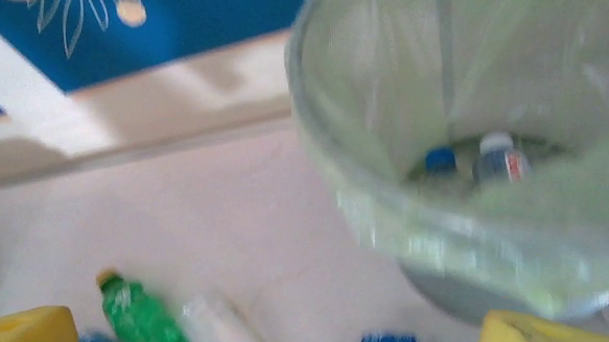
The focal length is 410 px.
**The blue cap at (x=440, y=160) lands on which side, left or right, if the image is flipped side-to-side?**
left

**If the green bottle at (x=143, y=324) had been mistakenly moved to exactly where the blue cap at (x=440, y=160) is, which way would it need to go back in the image, left or right?**
left

**A horizontal line sweeps down the photo from the top edge. Which of the blue cap at (x=440, y=160) or the green bottle at (x=143, y=324) does it touch first?**
the blue cap

**With y measured upward from the image's bottom edge, is the y of the green bottle at (x=143, y=324) greater than the y of the blue cap at (x=440, y=160)?**
no

